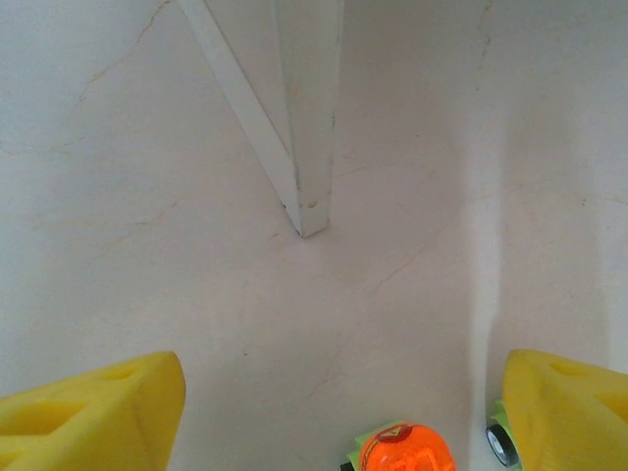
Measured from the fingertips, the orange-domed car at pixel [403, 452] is 3.7 centimetres away.
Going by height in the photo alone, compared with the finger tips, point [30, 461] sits lower.
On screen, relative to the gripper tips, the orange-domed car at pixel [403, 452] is lower.
